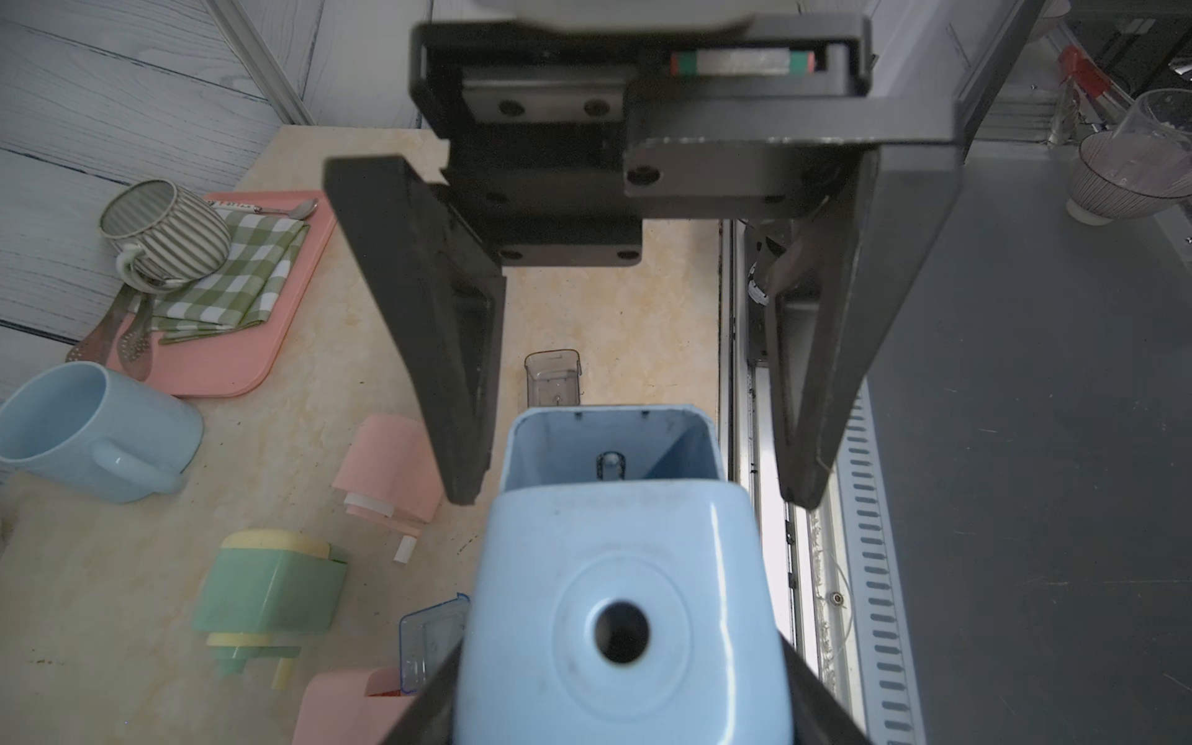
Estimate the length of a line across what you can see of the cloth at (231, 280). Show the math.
True size ≈ 16.8 cm
Edge pixels: (193, 338), (275, 216)
Size in pixels = √((275 - 193)² + (338 - 216)²) = 147 px
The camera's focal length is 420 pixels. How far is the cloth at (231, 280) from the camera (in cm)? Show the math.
Depth = focal length × true size / size in pixels = 420 × 16.8 / 147 = 48.0 cm
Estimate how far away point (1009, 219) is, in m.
0.510
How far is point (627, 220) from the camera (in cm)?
12.9
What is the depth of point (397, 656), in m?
0.322
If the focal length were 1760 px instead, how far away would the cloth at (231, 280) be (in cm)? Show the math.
Depth = focal length × true size / size in pixels = 1760 × 16.8 / 147 = 201.1 cm
